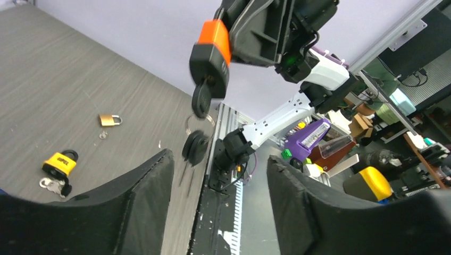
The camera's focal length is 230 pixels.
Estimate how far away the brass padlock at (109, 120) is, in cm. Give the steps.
True size ≈ 5.8 cm
Opposite edges: (99, 120), (122, 120)
Size in the image = 122 − 99 = 23 px
Distance from the camera = focal length × true size / size in the image = 230 × 5.8 / 23 = 58.0 cm
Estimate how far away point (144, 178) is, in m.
0.091
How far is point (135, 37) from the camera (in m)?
0.799
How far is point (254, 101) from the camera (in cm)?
93.8
